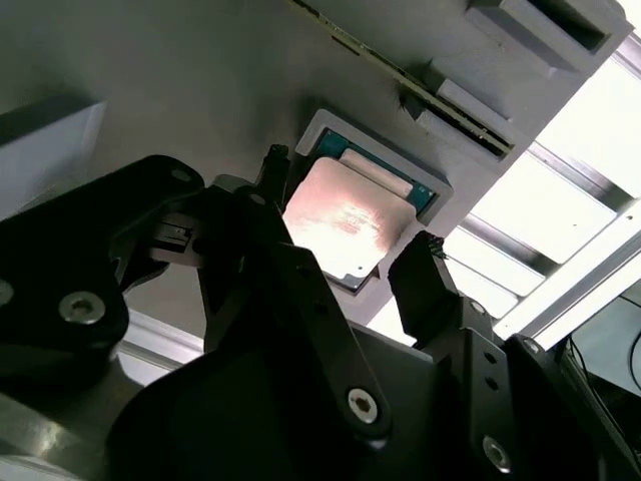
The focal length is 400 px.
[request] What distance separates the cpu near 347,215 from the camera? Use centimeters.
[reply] That's 14.8 cm.
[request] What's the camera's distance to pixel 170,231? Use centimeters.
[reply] 9.8 cm.
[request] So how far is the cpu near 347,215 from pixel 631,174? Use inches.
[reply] Best guess: 4.6 in.
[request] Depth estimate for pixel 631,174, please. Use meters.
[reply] It's 0.158 m away.
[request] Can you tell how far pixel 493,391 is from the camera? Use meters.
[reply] Approximately 0.081 m.
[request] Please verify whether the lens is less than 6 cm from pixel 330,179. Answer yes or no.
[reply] No
